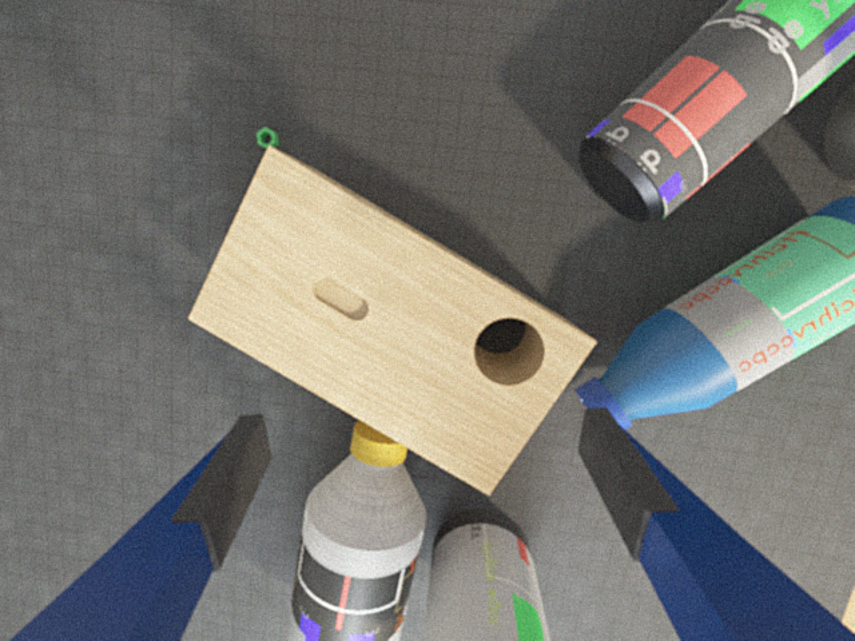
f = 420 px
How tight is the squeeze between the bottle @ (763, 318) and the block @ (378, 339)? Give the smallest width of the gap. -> 0.018 meters
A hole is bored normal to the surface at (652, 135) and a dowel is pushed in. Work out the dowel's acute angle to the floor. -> 71°
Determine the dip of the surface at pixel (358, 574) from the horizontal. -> 9°
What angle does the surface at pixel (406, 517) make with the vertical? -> 26°
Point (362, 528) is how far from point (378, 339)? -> 0.095 meters
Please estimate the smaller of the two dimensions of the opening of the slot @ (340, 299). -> 0.012 meters
